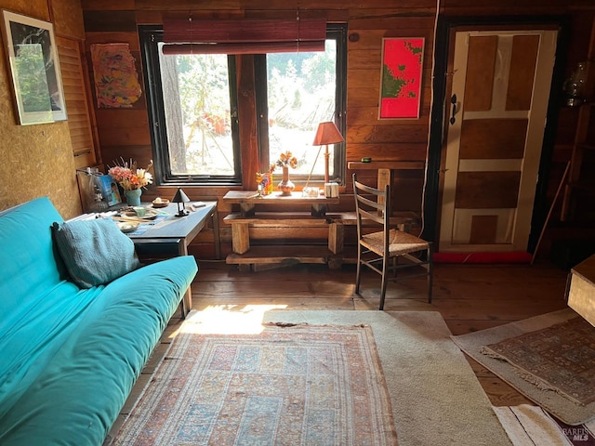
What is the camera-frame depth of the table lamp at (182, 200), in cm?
294.7
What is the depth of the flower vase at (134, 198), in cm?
325.0
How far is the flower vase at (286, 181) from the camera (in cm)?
336.1
